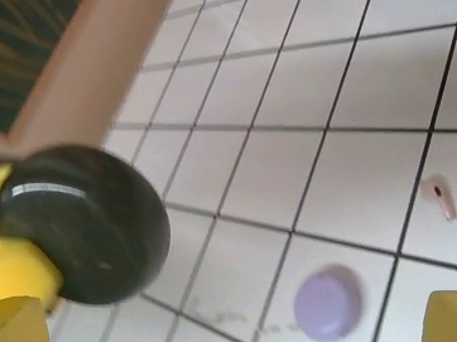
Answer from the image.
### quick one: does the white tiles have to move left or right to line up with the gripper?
Left.

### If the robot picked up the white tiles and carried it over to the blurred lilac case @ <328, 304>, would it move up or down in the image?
Down.

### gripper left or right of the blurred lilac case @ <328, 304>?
Left.

